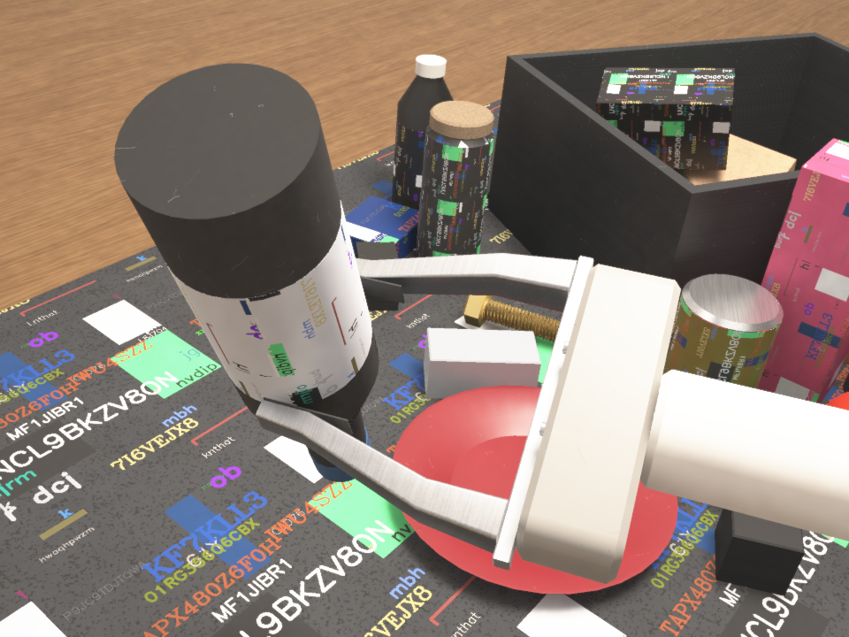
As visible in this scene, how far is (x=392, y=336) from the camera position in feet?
2.608

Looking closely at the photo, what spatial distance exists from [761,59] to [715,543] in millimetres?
623

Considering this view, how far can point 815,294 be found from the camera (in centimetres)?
69.2

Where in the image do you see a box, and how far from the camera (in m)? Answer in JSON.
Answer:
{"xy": [672, 112], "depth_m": 0.840}

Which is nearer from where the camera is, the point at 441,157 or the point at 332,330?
the point at 332,330

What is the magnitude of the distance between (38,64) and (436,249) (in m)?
2.659

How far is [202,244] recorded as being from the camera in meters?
0.259

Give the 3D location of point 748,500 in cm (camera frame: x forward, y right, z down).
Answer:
(30.7, 10.9, 6.1)

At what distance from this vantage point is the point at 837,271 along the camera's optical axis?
26.56 inches

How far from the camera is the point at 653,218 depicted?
731 millimetres

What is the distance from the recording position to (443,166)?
82.2cm

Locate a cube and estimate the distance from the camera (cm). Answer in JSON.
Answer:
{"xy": [756, 552], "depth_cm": 57.9}

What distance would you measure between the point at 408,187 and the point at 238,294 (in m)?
0.695

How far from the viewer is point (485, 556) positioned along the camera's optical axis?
58.8cm

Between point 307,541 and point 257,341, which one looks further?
point 307,541

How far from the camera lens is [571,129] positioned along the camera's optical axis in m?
0.819

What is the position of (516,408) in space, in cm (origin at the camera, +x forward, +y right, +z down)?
(71.0, 7.2, 7.0)

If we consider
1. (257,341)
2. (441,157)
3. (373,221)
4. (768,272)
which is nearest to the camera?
(257,341)

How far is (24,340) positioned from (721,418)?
2.027ft
